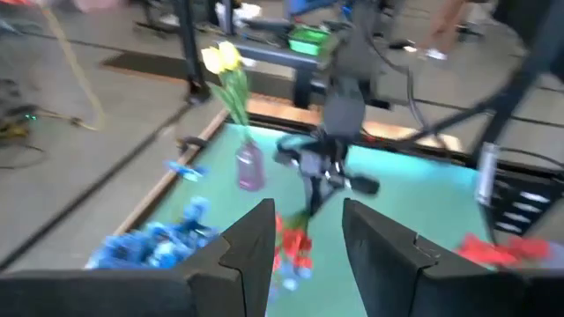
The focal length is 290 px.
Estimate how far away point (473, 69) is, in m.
3.652
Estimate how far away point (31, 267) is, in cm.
143.9
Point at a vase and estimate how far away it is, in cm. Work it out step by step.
Location: (249, 154)
Opposite edges: (237, 166), (263, 164)
Size in the image = √((263 - 237)² + (166 - 164)²) = 26 px
Real size ≈ 6.0 cm
Depth = focal length · real size / size in the image = 290 · 6.0 / 26 = 66.9 cm
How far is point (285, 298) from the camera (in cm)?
50.6
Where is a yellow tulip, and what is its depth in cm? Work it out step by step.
Location: (210, 53)
Opposite edges: (208, 47), (216, 73)
Size in the image = √((216 - 208)² + (73 - 47)²) = 27 px
Real size ≈ 5.2 cm
Depth = focal length · real size / size in the image = 290 · 5.2 / 27 = 55.9 cm
